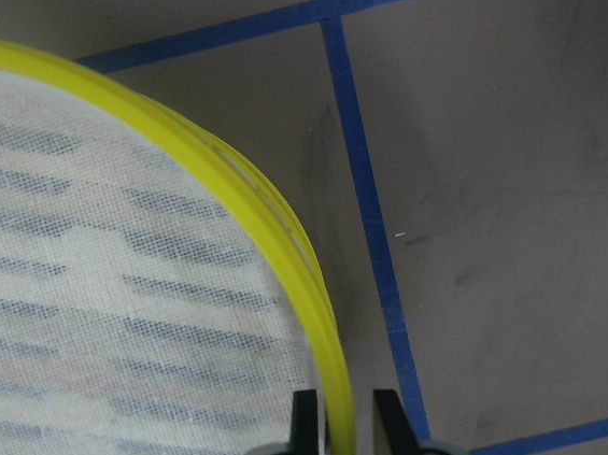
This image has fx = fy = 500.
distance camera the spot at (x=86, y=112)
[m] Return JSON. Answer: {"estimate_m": 0.147}
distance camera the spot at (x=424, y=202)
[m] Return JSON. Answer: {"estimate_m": 0.244}
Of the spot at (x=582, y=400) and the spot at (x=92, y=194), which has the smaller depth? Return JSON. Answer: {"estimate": "spot at (x=92, y=194)"}
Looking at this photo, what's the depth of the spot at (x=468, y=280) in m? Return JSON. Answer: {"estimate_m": 0.248}
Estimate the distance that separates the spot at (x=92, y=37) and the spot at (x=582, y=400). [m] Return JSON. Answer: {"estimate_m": 0.305}
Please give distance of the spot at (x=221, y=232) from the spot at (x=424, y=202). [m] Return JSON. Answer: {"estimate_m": 0.124}
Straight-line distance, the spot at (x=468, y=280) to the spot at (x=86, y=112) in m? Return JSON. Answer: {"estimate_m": 0.188}
